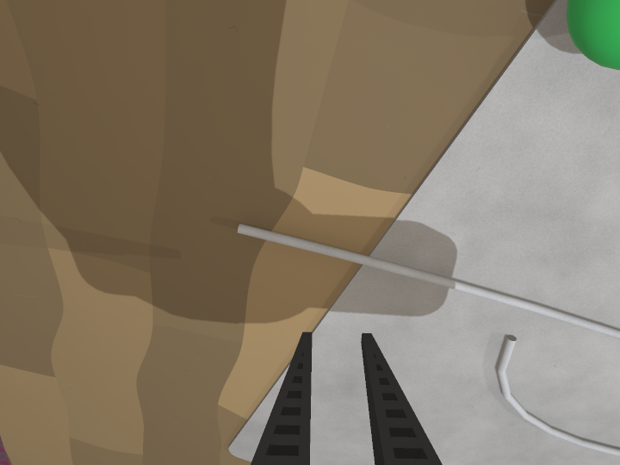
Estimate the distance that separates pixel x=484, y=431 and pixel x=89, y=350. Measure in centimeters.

~26.3 cm

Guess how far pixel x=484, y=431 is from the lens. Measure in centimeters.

~23.7 cm

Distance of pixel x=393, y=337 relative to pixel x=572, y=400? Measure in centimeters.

~11.9 cm

